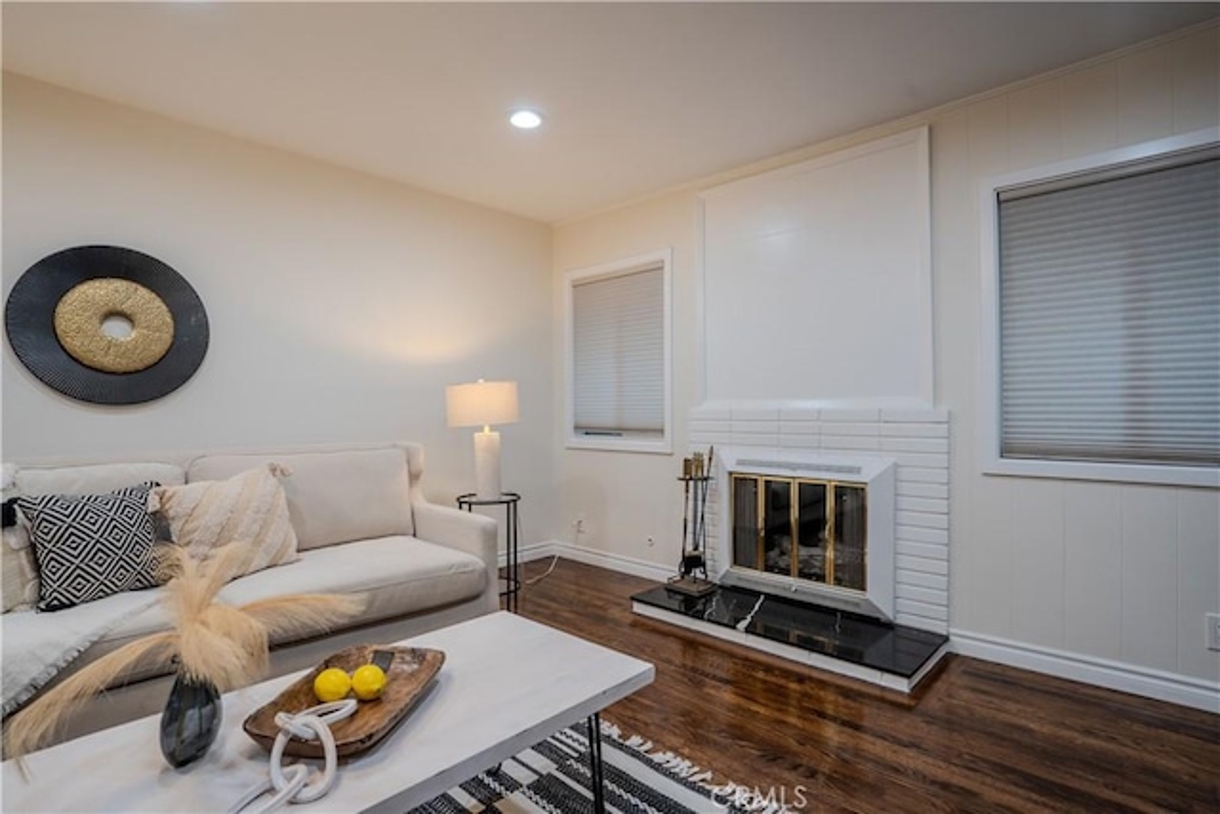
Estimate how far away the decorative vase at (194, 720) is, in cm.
114.6
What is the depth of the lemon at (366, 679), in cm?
134.3
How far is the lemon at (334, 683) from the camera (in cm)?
133.2
